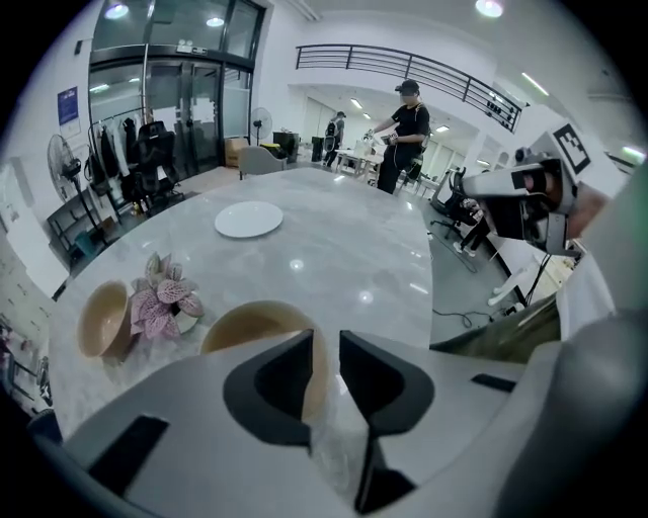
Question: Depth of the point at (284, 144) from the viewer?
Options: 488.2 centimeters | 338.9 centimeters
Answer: 338.9 centimeters

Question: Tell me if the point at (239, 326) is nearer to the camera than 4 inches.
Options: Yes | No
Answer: No

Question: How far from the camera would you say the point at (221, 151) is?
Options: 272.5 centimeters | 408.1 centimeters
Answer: 272.5 centimeters

